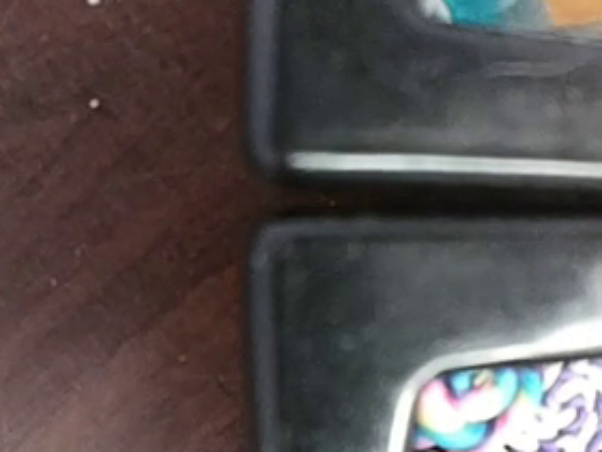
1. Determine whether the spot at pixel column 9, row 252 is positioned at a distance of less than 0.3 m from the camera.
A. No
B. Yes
B.
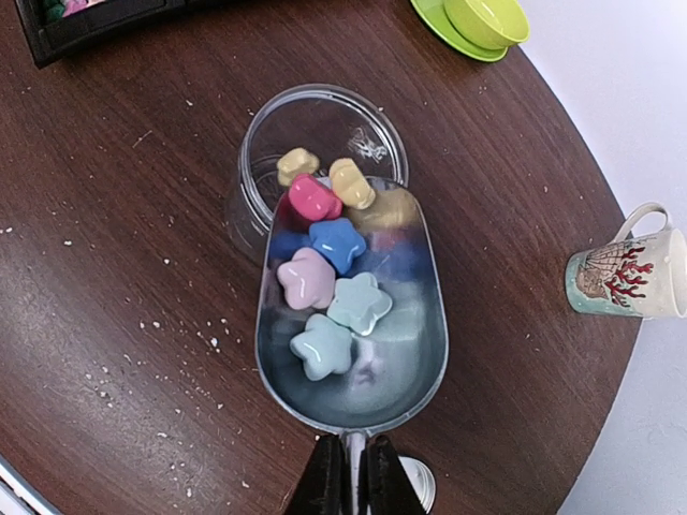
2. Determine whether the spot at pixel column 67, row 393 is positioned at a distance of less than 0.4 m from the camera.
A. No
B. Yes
B.
